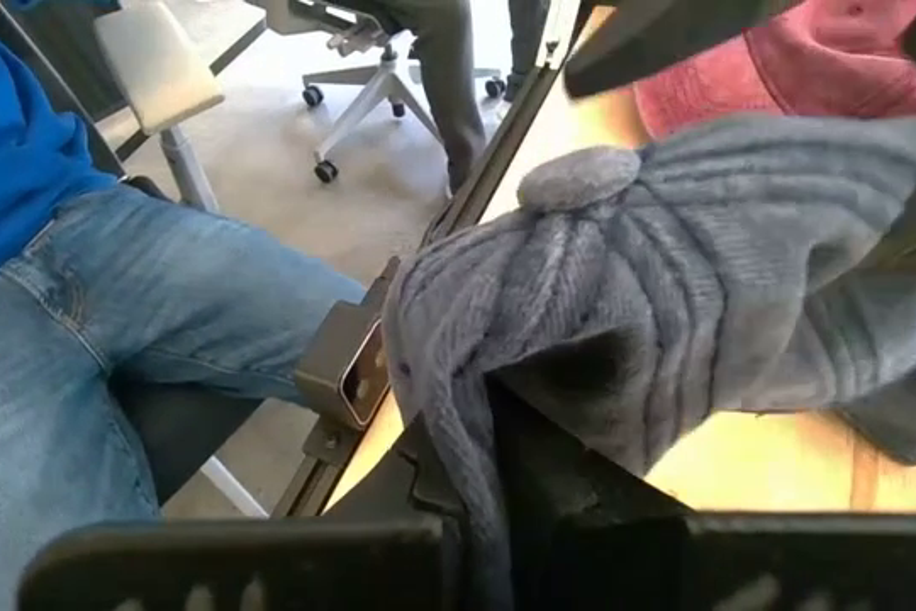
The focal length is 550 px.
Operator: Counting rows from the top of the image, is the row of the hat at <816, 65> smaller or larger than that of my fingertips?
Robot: smaller
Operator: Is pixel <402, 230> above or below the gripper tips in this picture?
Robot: above
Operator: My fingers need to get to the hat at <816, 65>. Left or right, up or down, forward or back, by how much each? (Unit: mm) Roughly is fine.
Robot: 227mm to the right / 76mm up / 261mm forward
